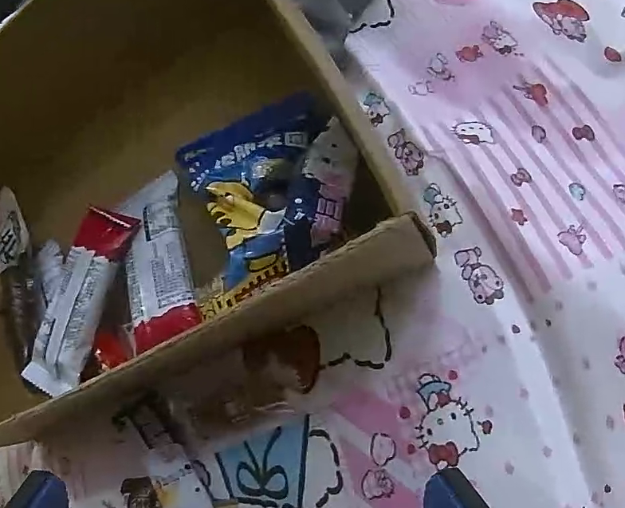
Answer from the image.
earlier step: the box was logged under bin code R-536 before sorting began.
Tell me how far into the scene the small dark packet at column 320, row 194 sits, measured from the camera. Use centimetres. Answer in JSON. -> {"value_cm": 18.4}
What's the z-distance of the point at column 9, row 235 from the camera in centimetres? Answer in JSON. -> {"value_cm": 28.8}
Could you estimate how far pixel column 83, row 364 is from the camera in centimetres? Answer in JSON. -> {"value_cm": 23.3}
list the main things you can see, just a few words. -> cardboard box, wrapped packets, patterned cloth, gripper tips
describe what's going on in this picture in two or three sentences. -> an open cardboard box holding several wrapped packets sits on a pink and white cloth printed with cartoon characters. some of the packets are white and red, and others are blue with yellow. a few more items lie on the cloth in front of the box, and dark gripper tips show at the bottom edge.
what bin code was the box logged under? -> R-536
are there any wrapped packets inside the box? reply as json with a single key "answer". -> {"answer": "yes"}
quick q: the point at column 249, row 194 under 14 centimeters from the cam? Answer in JSON. -> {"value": false}
